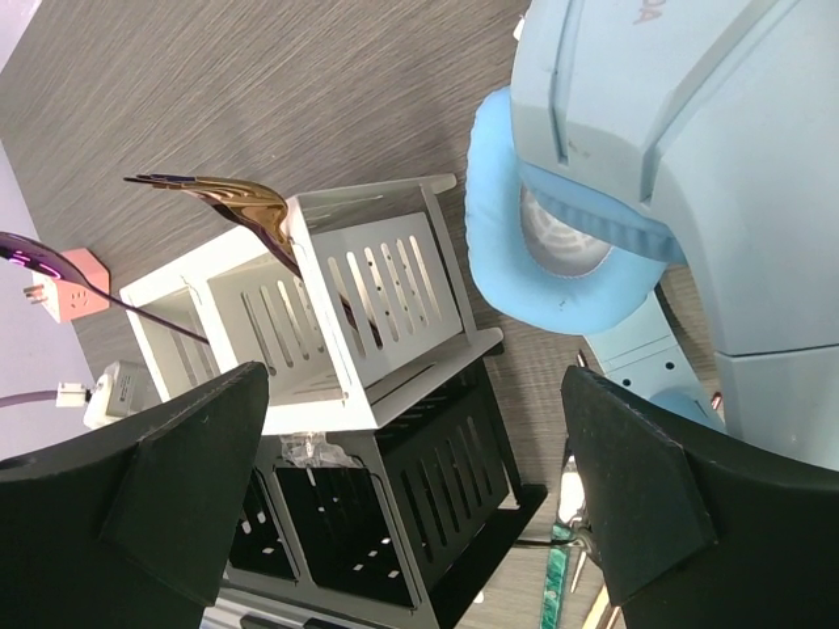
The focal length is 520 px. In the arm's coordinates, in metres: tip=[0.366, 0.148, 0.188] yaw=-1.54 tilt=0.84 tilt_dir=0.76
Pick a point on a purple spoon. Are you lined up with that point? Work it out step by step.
Purple spoon: pixel (24, 252)
Where the gripper would land if it went straight down: (560, 297)
Gap right in the image ≈ -0.259 m
Gap up in the image ≈ 0.012 m
Image right, in the arm's axes = (cos(yaw), sin(yaw)) = (cos(-1.54), sin(-1.54)) = (0.031, -1.000)
Image up, in the arm's axes = (-sin(yaw), cos(yaw)) = (1.000, 0.031)
Move = gap right × image right + gap up × image up = -0.259 × (0.031, -1.000) + 0.012 × (1.000, 0.031) = (0.004, 0.259) m
Target = tip + move = (0.366, 0.148) + (0.004, 0.259) = (0.370, 0.407) m
Distance to move = √(0.004² + 0.259²) = 0.259 m
Lined up (within 0.02 m)? 0.259 ≥ 0.02, so no
